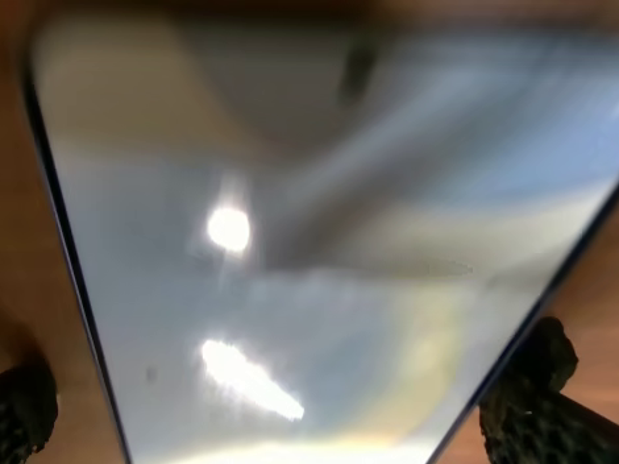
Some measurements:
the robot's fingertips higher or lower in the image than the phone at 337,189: lower
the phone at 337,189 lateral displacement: right: 15 mm
